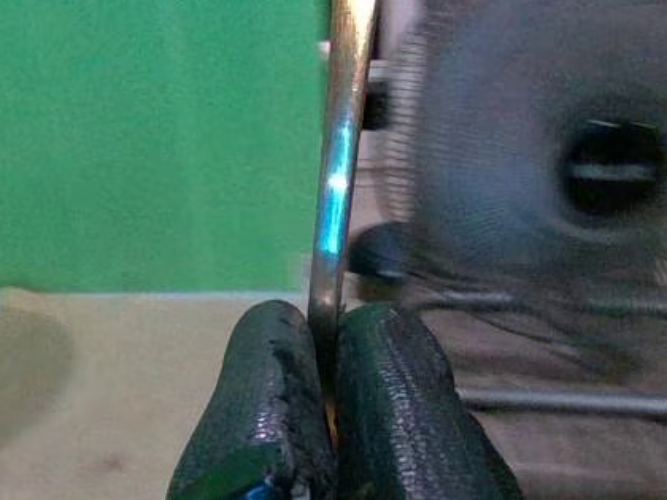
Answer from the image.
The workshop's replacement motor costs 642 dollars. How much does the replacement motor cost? 642 dollars
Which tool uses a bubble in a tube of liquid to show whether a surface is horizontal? A spirit level
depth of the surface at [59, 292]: ~45.5 centimeters.
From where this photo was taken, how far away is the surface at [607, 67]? ~64.1 centimeters.
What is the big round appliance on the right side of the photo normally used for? It looks like an electric fan, which is used to move air and keep people cool.
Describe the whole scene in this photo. Two black, textured fingertips hold a slender, shiny metallic item upright in the middle of the view. A plain green area fills the upper left above a beige surface. On the right is a blurry grey round appliance that looks like a fan, with metal bars below it.
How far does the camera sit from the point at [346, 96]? ~9.2 centimeters.
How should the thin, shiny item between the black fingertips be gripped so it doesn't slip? Squeeze it firmly and evenly from both sides, since smooth, shiny surfaces can slide or twist.
